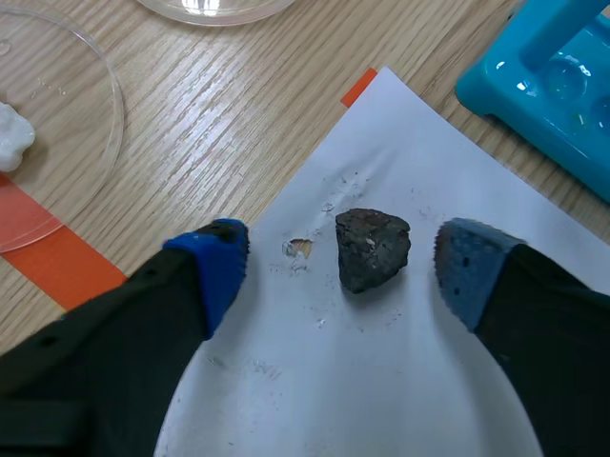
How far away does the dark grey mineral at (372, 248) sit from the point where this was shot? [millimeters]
113 mm.
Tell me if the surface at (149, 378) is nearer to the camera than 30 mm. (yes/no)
No.
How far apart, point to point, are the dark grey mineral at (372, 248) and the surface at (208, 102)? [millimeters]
80 mm.
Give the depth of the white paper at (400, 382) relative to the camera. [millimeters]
123 mm.
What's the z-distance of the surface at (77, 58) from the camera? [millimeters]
135 mm.
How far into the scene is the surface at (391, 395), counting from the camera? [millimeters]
122 mm.
